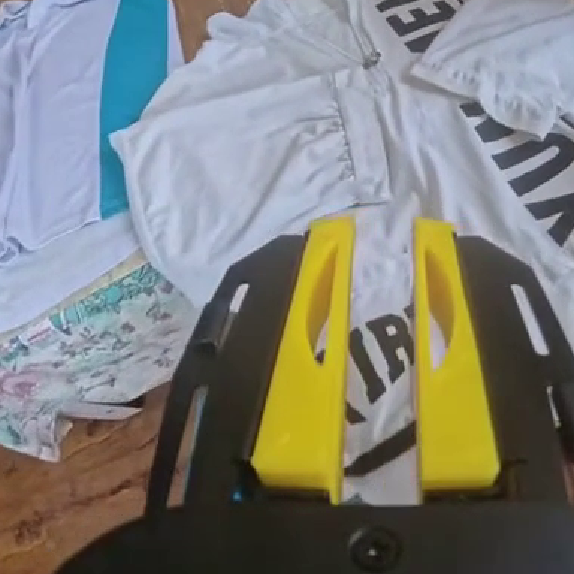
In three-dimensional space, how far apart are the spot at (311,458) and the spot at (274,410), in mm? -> 12 millimetres.
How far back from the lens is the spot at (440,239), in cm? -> 10.3 centimetres.
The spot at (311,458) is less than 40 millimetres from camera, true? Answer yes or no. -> No.
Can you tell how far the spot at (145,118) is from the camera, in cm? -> 42.6 centimetres.
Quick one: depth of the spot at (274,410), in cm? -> 7.7 centimetres.
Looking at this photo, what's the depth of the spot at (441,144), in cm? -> 34.5 centimetres.
